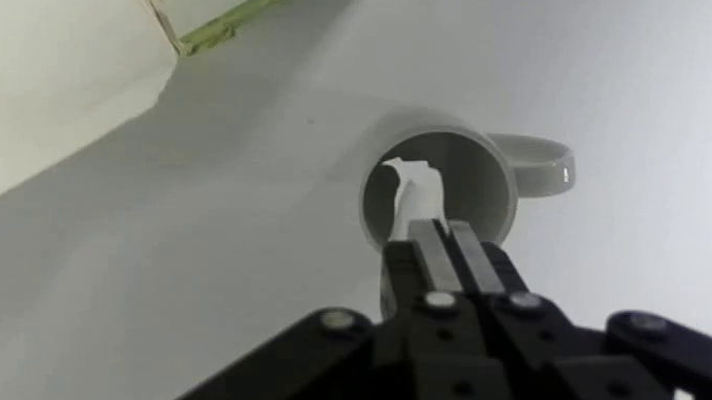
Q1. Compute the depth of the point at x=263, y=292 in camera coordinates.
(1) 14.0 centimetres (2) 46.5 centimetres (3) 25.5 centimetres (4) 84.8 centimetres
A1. (2)

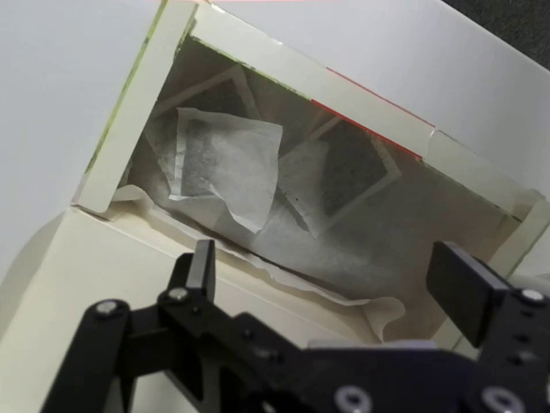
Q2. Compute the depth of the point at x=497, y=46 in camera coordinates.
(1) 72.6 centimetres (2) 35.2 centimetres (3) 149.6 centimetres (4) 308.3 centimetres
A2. (2)

